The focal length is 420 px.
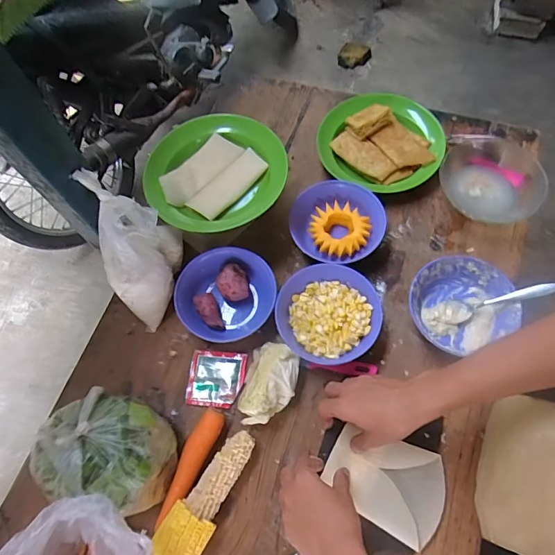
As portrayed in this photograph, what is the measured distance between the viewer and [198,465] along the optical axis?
0.546 metres

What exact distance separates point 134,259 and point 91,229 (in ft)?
0.287

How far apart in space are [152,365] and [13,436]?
4.213ft

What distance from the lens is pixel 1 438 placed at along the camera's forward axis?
155.6cm

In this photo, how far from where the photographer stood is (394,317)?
0.631 meters

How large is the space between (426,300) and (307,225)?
222 mm

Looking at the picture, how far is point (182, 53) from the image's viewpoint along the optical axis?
6.111 feet

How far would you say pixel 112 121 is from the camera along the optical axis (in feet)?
5.238

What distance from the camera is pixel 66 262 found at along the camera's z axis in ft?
6.322

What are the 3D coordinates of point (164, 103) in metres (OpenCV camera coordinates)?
(-0.525, -0.807, 1.931)

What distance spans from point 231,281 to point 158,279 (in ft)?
0.352

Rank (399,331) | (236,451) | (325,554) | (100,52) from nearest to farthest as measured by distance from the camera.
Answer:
(325,554) → (236,451) → (399,331) → (100,52)

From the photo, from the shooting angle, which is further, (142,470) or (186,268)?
(186,268)

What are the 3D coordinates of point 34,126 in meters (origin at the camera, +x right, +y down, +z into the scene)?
(-0.257, -0.159, 0.441)

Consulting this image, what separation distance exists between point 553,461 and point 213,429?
384 millimetres

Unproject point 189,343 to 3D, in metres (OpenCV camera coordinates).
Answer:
(-0.137, 0.102, 0.650)

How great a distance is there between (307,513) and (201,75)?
196.8 centimetres

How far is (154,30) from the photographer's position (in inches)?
71.82

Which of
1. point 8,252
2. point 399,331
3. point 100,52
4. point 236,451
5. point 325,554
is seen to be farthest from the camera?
point 8,252

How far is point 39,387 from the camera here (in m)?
1.631

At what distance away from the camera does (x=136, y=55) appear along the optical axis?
5.748 ft

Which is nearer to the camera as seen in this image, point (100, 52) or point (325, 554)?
point (325, 554)

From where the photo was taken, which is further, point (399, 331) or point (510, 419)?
point (399, 331)
